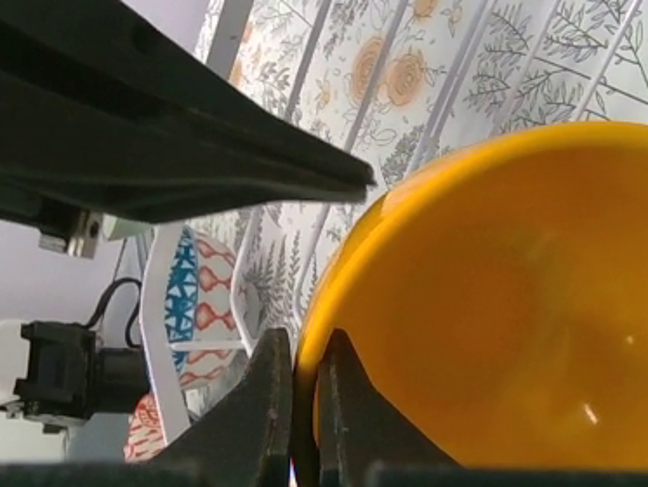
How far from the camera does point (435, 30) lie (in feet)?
1.088

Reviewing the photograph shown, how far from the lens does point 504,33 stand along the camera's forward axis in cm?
28.7

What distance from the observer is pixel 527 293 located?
17.4 cm

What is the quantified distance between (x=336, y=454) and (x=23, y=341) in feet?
1.816

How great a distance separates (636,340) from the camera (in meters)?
0.167

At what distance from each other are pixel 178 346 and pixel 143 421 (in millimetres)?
132

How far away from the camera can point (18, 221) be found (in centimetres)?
19.0

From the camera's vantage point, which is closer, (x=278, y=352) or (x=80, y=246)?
(x=278, y=352)

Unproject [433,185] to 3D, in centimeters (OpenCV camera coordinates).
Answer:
(1.9, -1.0, 12.1)

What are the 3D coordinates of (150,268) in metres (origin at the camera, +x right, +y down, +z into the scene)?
(-0.075, 0.011, 0.292)

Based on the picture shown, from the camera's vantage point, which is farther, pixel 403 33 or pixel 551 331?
pixel 403 33

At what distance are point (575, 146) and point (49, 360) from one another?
1.791 ft

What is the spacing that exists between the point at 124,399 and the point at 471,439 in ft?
1.657

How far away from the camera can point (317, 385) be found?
0.107 metres

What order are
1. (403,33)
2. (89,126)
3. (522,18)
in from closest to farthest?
(89,126)
(522,18)
(403,33)

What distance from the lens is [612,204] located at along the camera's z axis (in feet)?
0.495

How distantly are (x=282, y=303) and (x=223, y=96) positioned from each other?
10.52 inches

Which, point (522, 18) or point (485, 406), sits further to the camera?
point (522, 18)

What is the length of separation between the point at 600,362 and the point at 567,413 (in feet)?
0.051

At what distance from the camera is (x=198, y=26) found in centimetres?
76.6

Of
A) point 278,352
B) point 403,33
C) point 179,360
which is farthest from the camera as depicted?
point 179,360

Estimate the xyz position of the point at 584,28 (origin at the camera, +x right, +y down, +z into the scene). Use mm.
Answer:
(94, -77, 247)

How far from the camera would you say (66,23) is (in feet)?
0.514
